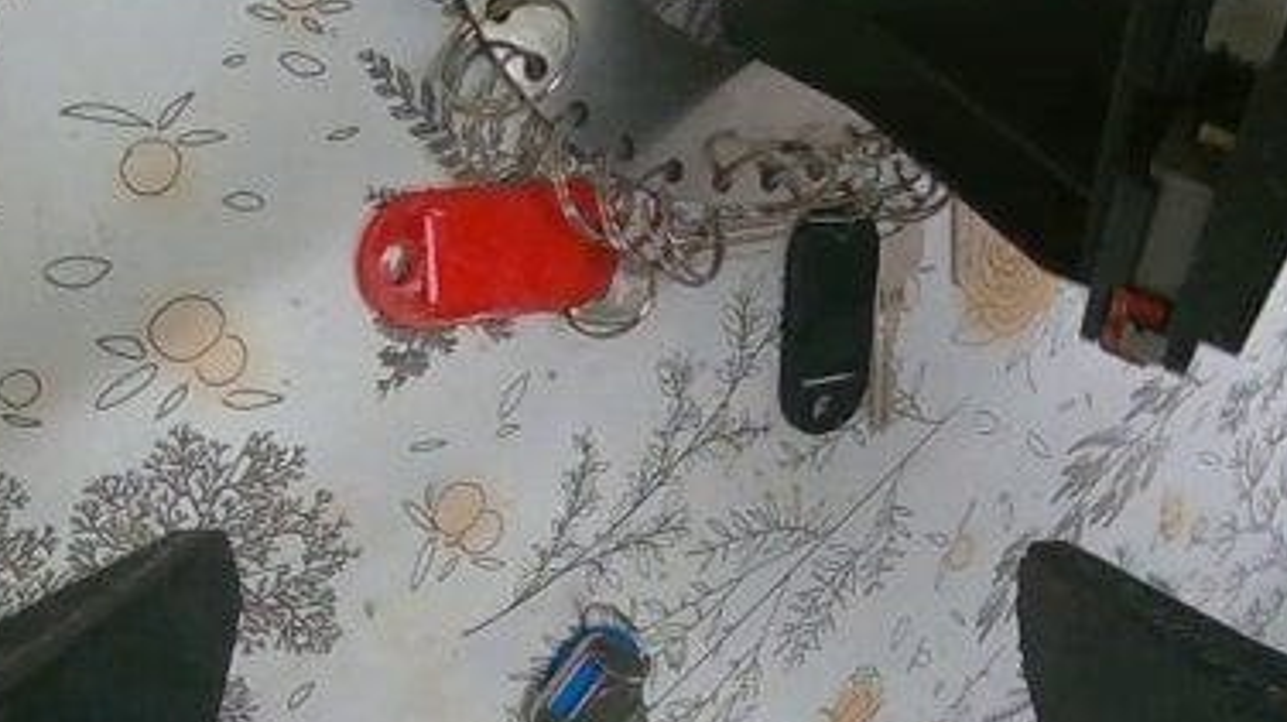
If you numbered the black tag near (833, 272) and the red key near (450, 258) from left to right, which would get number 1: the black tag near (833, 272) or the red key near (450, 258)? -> The red key.
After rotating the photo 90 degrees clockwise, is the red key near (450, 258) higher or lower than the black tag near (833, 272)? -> Higher.
